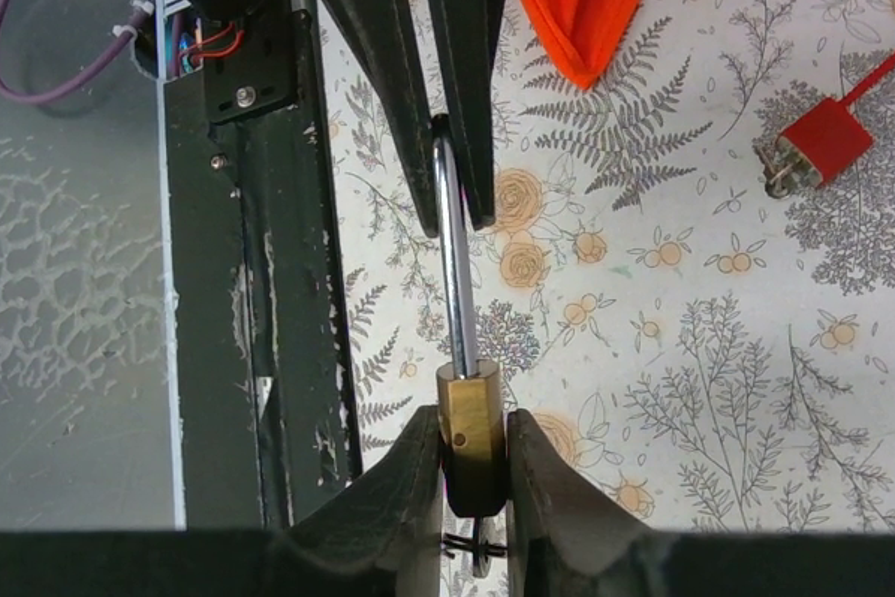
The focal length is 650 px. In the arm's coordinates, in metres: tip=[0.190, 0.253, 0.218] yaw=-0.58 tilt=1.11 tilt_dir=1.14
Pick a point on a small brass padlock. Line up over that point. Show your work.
Small brass padlock: at (472, 433)
Where the gripper would land: (597, 455)
Offset right in the image ~ 0.009 m (measured parallel to the ground, though from here the point appears left of the landing spot)
Offset up in the image ~ -0.004 m
Image right, in the arm's axes = (cos(yaw), sin(yaw)) = (cos(-0.58), sin(-0.58)) = (0.836, -0.548)
Image up, in the arm's axes = (-sin(yaw), cos(yaw)) = (0.548, 0.836)
Move = offset right * image right + offset up * image up = 0.009 * (0.836, -0.548) + (-0.004) * (0.548, 0.836) = (0.005, -0.008) m
Target = tip + move = (0.190, 0.253) + (0.005, -0.008) = (0.195, 0.245) m
Length of the move = sqrt(0.005**2 + (-0.008)**2) = 0.009 m
Lined up to begin with (within 0.02 m)? 0.009 < 0.02, so yes
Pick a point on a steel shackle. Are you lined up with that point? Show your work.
Steel shackle: at (454, 261)
Where the gripper would land: (597, 455)
Offset right in the image ~ 0.005 m (measured parallel to the ground, though from here the point appears left of the landing spot)
Offset up in the image ~ 0.029 m
Image right, in the arm's axes = (cos(yaw), sin(yaw)) = (cos(-0.58), sin(-0.58)) = (0.836, -0.548)
Image up, in the arm's axes = (-sin(yaw), cos(yaw)) = (0.548, 0.836)
Move = offset right * image right + offset up * image up = 0.005 * (0.836, -0.548) + 0.029 * (0.548, 0.836) = (0.020, 0.022) m
Target = tip + move = (0.190, 0.253) + (0.020, 0.022) = (0.210, 0.275) m
Length of the move = sqrt(0.020**2 + 0.022**2) = 0.030 m
Lined up (within 0.02 m)? 0.030 >= 0.02, so no
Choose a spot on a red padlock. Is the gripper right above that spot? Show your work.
Red padlock: at (823, 136)
Where the gripper would land: (597, 455)
Offset right in the image ~ 0.122 m
Offset up in the image ~ 0.154 m
Image right, in the arm's axes = (cos(yaw), sin(yaw)) = (cos(-0.58), sin(-0.58)) = (0.836, -0.548)
Image up, in the arm's axes = (-sin(yaw), cos(yaw)) = (0.548, 0.836)
Move = offset right * image right + offset up * image up = 0.122 * (0.836, -0.548) + 0.154 * (0.548, 0.836) = (0.186, 0.062) m
Target = tip + move = (0.190, 0.253) + (0.186, 0.062) = (0.376, 0.315) m
Length of the move = sqrt(0.186**2 + 0.062**2) = 0.196 m
Lined up (within 0.02 m)? 0.196 >= 0.02, so no
